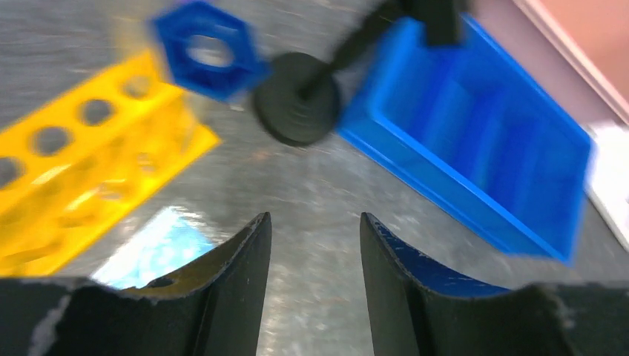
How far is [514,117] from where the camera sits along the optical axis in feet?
1.59

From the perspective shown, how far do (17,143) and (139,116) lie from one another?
0.07 meters

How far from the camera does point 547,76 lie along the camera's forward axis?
412 mm

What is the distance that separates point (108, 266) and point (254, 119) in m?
0.20

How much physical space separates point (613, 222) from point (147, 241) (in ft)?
2.58

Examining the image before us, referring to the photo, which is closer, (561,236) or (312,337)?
(312,337)

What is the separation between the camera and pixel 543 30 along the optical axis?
0.35 m

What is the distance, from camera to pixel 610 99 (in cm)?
38.9

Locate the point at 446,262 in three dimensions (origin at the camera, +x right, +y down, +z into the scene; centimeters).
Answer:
(17.4, 11.4, 43.7)

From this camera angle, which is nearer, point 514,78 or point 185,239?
point 185,239

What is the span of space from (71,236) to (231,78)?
21.0 centimetres

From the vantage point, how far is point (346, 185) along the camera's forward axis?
1.269 feet

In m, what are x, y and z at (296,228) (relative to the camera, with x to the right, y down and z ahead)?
(-0.026, 0.055, 0.355)

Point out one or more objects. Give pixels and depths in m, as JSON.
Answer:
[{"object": "yellow holed tube rack", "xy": [81, 163], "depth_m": 0.212}, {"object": "tiny blue funnel", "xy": [208, 50], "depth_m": 0.162}]

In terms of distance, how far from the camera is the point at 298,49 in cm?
38.2

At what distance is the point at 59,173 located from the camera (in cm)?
20.2

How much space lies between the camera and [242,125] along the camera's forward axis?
0.34 m

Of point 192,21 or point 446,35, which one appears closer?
point 192,21
